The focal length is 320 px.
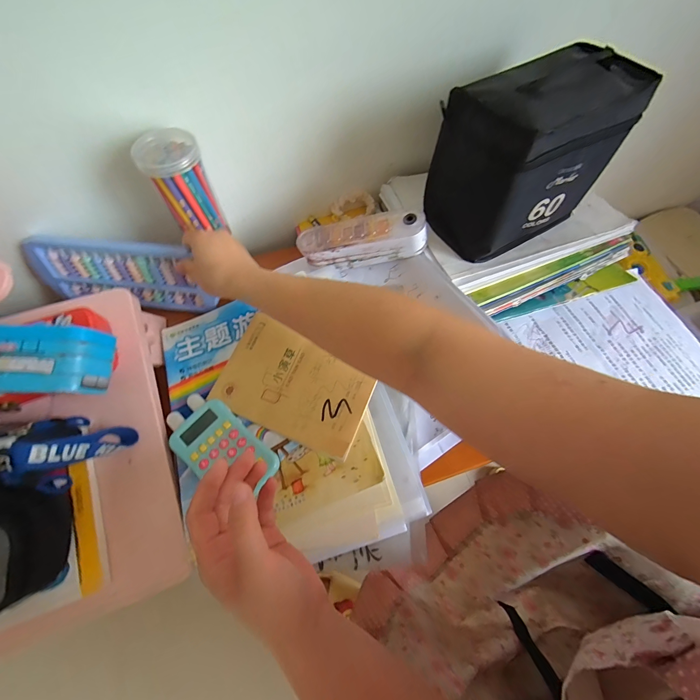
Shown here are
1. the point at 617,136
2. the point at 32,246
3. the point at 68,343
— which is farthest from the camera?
the point at 32,246

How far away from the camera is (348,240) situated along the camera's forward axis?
418 mm

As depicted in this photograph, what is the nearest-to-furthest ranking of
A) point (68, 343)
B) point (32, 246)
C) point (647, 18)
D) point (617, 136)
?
point (68, 343)
point (617, 136)
point (32, 246)
point (647, 18)

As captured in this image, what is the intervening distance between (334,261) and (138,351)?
270mm

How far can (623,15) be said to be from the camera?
798 mm

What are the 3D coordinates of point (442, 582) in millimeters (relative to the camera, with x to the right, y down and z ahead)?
(135, 338, 466)

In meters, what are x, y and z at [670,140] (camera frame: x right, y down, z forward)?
(0.966, -0.631, 0.967)

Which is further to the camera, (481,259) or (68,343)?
(481,259)

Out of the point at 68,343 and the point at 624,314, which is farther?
the point at 624,314

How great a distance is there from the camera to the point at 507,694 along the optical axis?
0.359 metres

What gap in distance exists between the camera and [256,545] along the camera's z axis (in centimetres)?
20.6

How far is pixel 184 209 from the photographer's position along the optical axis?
1.220 ft

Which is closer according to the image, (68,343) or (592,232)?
(68,343)

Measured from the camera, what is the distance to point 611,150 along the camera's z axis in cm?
36.7

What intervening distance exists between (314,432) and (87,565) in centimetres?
24.7

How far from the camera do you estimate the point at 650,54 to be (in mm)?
870

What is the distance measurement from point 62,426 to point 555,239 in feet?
1.999

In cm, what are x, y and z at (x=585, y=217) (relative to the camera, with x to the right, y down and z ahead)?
(32.7, -18.5, 44.5)

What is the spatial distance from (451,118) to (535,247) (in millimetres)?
204

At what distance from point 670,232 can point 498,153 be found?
0.992 m

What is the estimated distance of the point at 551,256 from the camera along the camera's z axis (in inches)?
17.16

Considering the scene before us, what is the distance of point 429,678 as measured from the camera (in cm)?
29.2

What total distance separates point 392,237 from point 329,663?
0.404m
